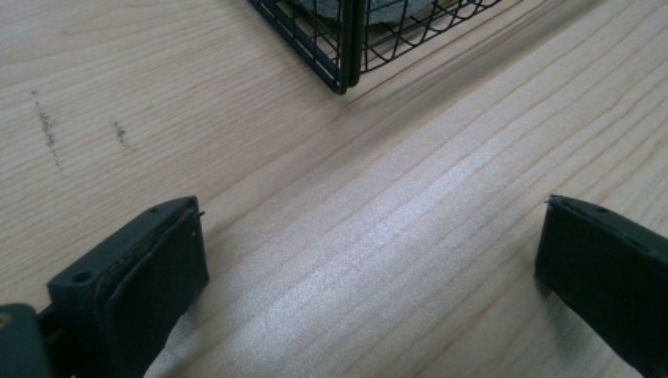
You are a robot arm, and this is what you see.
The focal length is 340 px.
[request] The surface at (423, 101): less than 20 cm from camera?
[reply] yes
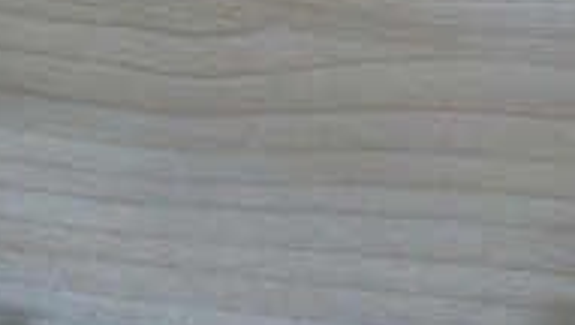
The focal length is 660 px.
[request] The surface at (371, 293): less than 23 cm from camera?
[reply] yes
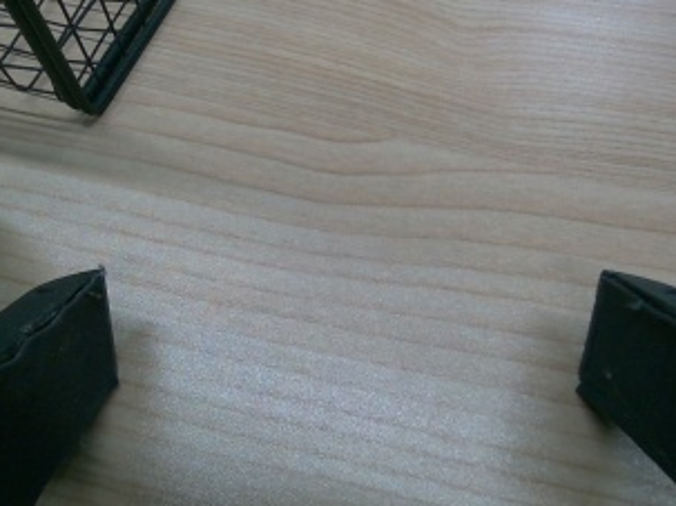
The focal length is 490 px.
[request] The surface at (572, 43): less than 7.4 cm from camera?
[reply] no
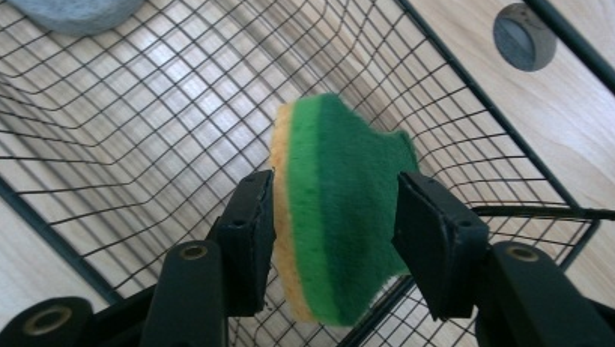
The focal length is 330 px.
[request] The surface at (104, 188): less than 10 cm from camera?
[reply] no
